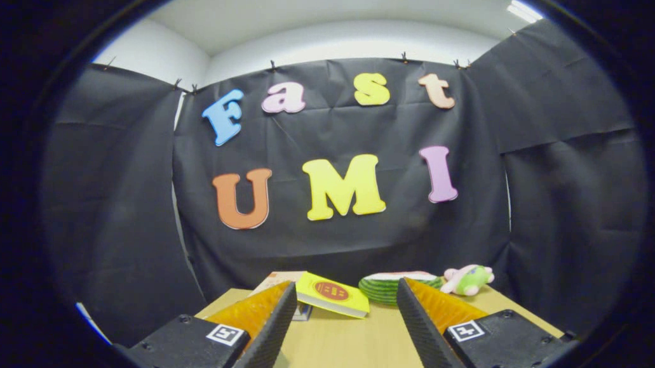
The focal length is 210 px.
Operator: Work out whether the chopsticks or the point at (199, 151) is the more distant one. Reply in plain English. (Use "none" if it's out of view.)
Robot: none
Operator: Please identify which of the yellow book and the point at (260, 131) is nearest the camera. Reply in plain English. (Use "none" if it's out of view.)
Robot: Between the yellow book and the point at (260, 131), the one that comes first in depth is the yellow book.
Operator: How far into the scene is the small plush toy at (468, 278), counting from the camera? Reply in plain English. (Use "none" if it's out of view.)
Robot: From the viewpoint of this photo, the small plush toy at (468, 278) is 49.7 cm away.
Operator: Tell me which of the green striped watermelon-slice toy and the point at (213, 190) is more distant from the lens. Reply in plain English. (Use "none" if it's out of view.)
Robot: Ranking the green striped watermelon-slice toy and the point at (213, 190) by depth, the farther comes out as the point at (213, 190).
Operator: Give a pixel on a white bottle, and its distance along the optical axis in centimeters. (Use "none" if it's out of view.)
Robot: none
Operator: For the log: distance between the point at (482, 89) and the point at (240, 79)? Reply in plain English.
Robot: Between the point at (482, 89) and the point at (240, 79), the distance is 146.2 cm.
